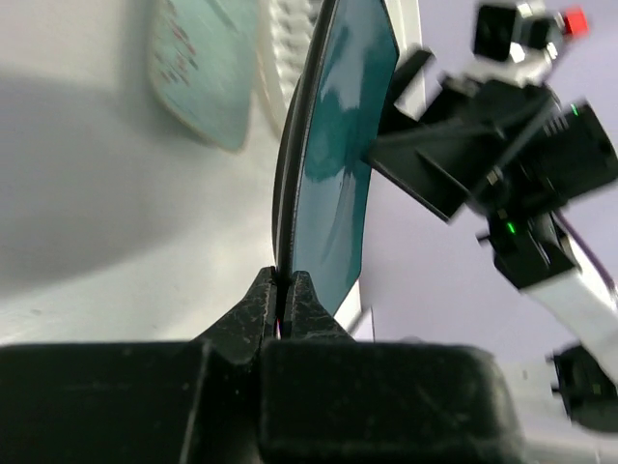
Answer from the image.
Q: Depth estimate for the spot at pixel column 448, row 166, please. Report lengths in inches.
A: about 9.4 inches
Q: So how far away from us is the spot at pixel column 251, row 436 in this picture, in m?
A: about 0.067 meters
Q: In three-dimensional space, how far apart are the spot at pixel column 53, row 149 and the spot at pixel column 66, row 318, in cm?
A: about 10.4 centimeters
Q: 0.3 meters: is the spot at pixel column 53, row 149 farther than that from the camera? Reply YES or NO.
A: NO
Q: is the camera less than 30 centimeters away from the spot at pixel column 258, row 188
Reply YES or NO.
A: NO
